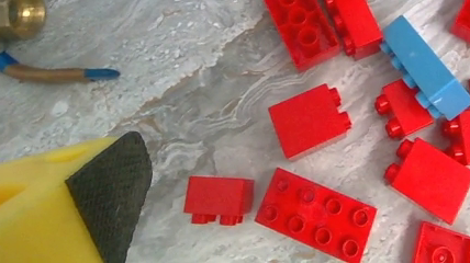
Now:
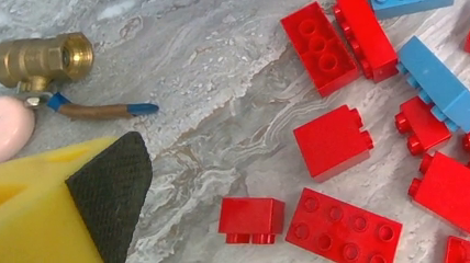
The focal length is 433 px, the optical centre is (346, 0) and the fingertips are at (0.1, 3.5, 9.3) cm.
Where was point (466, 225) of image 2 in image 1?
[442, 213]
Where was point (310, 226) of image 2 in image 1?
[281, 207]
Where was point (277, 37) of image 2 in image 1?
[253, 5]
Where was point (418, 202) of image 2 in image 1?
[395, 187]
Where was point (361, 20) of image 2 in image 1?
out of view
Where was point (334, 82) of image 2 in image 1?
[313, 58]
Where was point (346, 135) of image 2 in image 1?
[324, 115]
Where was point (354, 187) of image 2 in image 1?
[327, 168]
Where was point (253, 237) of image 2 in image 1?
[221, 218]
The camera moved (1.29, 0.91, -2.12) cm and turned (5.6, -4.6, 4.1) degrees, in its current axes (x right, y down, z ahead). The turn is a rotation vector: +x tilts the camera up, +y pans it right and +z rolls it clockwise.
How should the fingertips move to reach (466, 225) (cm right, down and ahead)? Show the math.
Same point in image 1: (442, 213)
Lens distortion: small
With the camera's turn undone = (442, 213) rotated by (-5.6, 4.6, -4.1) degrees = (504, 265)
Parallax in y = 265 − 225 = 40 px
Pixels from centre = 265 − 0 = 265 px
Depth = (focal length × move down − pixels from centre × move ahead) ÷ parallax = (433 × 0.91 − 265 × (-2.12)) ÷ 40 = (394.03 − (-561.8)) ÷ 40 = 955.83 ÷ 40 = 23.9 cm
Right of the camera ≈ 6.7 cm
Down from the camera ≈ 12.6 cm
Offset = (right, down, depth) − fingertips = (6.7, 12.6, 23.9) − (0.1, 3.5, 9.3) = (6.6, 9.1, 14.6) cm
Would closing now pinch that exact spot? no
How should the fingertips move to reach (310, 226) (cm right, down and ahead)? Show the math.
Same point in image 1: (281, 207)
Lens distortion: small
With the camera's turn undone = (281, 207) rotated by (-5.6, 4.6, -4.1) degrees = (331, 263)
Parallax in y = 263 − 226 = 37 px
Pixels from centre = 263 − 0 = 263 px
Depth = (focal length × move down − pixels from centre × move ahead) ÷ parallax = (433 × 0.91 − 263 × (-2.12)) ÷ 37 = (394.03 − (-557.56)) ÷ 37 = 951.59 ÷ 37 = 25.7 cm
Right of the camera ≈ -2.2 cm
Down from the camera ≈ 13.6 cm
Offset = (right, down, depth) − fingertips = (-2.2, 13.6, 25.7) − (0.1, 3.5, 9.3) = (-2.3, 10.1, 16.4) cm
Would closing now pinch that exact spot? no
